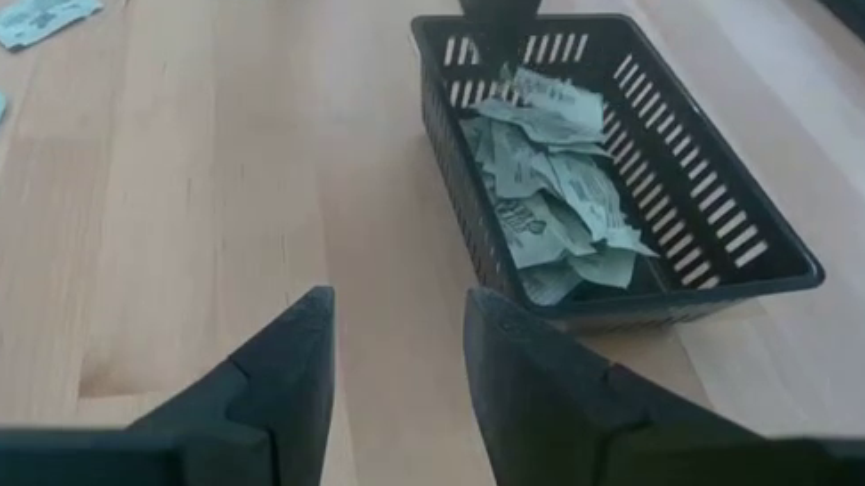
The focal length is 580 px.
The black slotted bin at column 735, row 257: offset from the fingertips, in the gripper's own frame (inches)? The fingertips will meet the black slotted bin at column 735, row 257 after a gripper-frame move of 5.5 inches to the right, 1.3 inches down and 4.2 inches forward.
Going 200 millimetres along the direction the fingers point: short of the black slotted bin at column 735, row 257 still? No.
